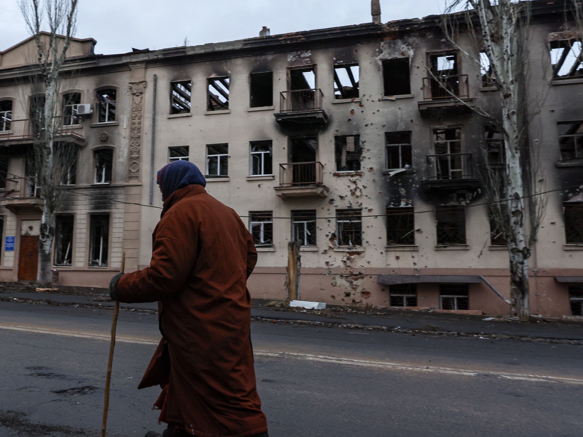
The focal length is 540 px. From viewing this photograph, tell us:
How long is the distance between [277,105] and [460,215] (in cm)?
931

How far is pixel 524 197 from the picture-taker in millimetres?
20929

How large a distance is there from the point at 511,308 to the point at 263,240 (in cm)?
1041

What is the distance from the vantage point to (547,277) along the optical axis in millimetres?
20531

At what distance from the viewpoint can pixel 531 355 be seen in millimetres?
8465

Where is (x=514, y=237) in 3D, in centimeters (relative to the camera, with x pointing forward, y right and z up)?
(1800, 726, -65)

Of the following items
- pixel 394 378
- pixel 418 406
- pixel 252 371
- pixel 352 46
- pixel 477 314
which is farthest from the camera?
pixel 352 46

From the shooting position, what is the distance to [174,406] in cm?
284

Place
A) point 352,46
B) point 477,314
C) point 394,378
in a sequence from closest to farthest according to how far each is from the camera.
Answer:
point 394,378 → point 477,314 → point 352,46

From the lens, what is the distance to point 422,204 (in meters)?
22.1

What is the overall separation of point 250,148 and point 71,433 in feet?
71.2

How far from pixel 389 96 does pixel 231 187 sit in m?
7.93

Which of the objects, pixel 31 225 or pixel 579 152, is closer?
pixel 579 152

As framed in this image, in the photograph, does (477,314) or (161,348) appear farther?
(477,314)

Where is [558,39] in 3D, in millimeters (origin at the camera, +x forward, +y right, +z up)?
(21702, 10356, 6941)

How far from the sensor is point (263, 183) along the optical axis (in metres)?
24.1

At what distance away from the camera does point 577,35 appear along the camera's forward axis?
21.4 metres

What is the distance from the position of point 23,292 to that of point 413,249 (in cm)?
1539

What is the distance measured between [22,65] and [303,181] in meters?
16.8

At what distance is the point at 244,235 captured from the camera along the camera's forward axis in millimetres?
3260

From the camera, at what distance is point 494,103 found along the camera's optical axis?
2207 cm

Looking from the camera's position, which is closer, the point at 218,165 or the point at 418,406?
the point at 418,406

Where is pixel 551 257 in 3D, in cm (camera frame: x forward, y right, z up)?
(2061, 969, -150)
